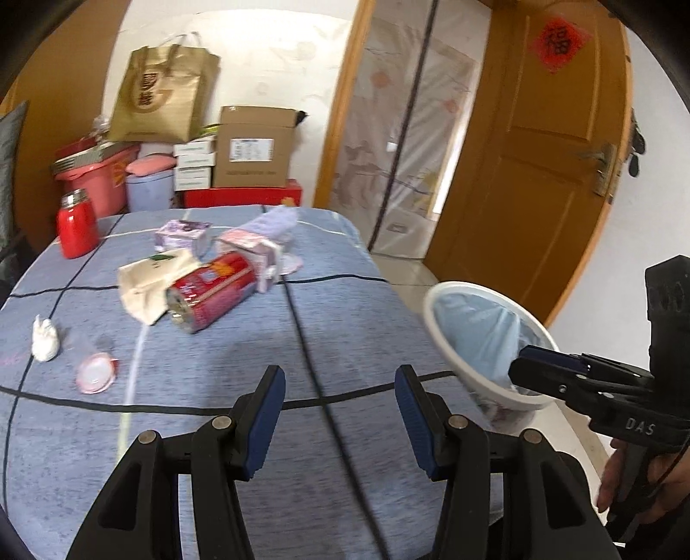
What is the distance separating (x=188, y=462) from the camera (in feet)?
0.20

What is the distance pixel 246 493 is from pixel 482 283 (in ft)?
3.91

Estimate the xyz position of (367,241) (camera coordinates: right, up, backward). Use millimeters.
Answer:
(151, 356, -1548)

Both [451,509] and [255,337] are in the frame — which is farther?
[255,337]

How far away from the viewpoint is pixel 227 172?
2.294ft

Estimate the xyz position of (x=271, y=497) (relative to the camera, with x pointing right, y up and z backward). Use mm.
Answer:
(-43, -120, -125)

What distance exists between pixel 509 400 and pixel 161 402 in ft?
1.04

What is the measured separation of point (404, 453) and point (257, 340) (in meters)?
0.16

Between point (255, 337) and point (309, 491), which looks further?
point (255, 337)

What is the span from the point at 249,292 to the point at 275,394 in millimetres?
181

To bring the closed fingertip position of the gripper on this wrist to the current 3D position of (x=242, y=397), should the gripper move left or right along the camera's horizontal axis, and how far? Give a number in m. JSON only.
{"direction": "left", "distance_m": 0.038}

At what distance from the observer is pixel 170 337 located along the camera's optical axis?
20.6 centimetres

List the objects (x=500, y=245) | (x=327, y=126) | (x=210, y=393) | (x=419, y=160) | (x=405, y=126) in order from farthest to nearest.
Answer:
(x=419, y=160)
(x=405, y=126)
(x=500, y=245)
(x=327, y=126)
(x=210, y=393)

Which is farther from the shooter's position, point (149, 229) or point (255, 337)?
point (149, 229)

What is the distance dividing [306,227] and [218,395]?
32.6 centimetres

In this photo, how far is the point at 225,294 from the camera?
227 millimetres

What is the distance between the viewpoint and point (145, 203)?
2.063 feet

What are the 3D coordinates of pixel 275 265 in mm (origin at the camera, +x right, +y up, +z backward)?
(-73, 39, -283)

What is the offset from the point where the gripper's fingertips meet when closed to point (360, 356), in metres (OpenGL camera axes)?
(0.017, -0.016, -0.110)

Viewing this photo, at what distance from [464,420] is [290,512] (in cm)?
12.2

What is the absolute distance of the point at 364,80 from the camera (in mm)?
936

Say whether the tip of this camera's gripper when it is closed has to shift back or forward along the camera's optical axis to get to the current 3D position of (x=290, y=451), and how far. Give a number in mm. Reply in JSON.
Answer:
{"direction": "forward", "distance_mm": 23}

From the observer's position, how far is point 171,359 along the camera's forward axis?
188 millimetres

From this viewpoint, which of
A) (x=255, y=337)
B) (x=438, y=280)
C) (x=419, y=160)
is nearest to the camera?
(x=255, y=337)

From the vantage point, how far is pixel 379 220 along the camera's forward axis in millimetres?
1473

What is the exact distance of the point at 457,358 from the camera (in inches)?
10.20

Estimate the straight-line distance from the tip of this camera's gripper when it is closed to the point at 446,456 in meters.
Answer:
0.07
